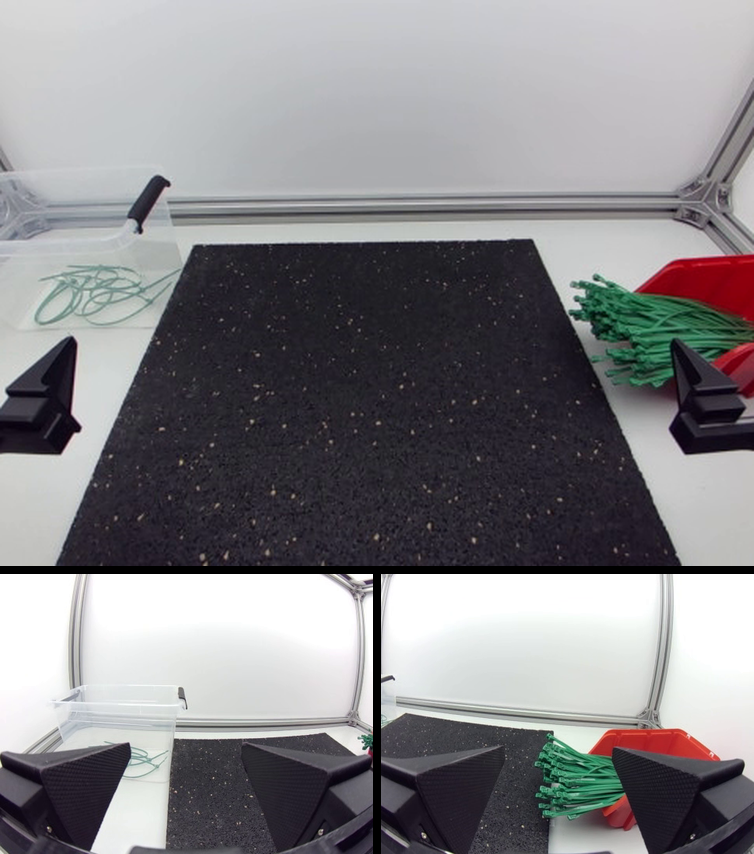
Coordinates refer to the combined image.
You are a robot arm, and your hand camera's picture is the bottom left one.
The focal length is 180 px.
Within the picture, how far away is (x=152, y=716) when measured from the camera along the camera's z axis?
28.0cm

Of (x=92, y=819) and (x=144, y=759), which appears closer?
(x=92, y=819)

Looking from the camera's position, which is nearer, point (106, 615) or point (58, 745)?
point (58, 745)

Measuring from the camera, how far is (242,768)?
387 mm

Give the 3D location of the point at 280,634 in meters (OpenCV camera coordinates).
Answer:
(0.360, -0.294, 0.555)

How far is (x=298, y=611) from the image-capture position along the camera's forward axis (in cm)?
52.1

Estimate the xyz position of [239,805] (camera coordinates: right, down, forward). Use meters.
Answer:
(0.093, 0.165, 0.277)

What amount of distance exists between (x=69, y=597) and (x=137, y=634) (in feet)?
1.023

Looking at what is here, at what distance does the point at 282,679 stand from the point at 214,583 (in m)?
0.445

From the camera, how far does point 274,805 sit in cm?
6.8

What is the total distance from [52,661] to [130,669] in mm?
279

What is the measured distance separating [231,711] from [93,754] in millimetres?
614

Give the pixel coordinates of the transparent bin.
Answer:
[119,714]

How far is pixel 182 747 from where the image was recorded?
47.7 centimetres

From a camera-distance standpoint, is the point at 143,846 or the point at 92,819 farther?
the point at 143,846

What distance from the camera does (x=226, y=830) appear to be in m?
0.225

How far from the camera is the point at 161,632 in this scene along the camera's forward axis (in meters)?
0.546

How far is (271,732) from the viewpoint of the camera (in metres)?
0.610
